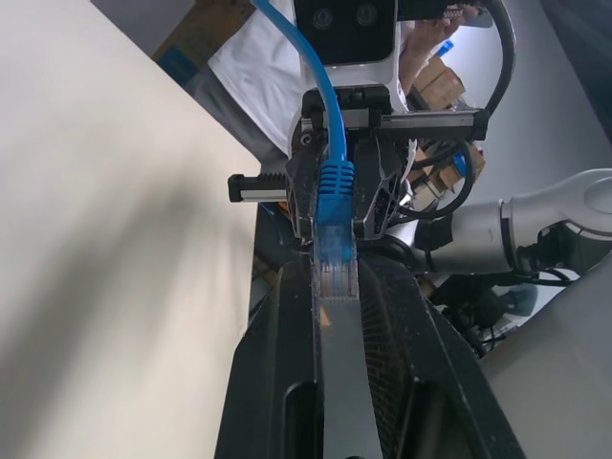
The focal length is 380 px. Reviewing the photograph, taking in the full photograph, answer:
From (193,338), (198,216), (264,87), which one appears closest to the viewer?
(193,338)

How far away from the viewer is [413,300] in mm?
70

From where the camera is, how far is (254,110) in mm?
979

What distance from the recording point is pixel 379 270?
0.276ft

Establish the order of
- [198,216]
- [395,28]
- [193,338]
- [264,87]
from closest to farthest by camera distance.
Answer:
[395,28], [193,338], [198,216], [264,87]

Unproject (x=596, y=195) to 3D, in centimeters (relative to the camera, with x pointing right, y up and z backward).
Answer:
(21.3, 2.6, -27.4)

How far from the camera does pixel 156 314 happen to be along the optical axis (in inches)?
10.44

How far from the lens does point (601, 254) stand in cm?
27.3

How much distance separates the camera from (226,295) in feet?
1.149

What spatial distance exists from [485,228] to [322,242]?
0.264m

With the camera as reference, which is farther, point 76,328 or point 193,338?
point 193,338

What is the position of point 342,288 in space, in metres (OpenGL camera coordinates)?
(0.009, -0.014, -0.090)

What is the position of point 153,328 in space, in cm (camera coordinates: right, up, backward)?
(-10.4, -6.6, -25.5)

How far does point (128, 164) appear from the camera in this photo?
349 mm

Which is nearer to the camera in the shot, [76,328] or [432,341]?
[432,341]

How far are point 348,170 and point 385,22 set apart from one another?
0.276 feet

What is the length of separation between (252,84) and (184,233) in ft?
2.377

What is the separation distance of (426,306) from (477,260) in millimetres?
286

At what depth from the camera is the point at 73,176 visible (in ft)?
0.917

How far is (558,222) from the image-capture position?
288 millimetres

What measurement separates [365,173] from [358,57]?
6.8 cm

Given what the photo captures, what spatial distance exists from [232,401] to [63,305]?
199 millimetres
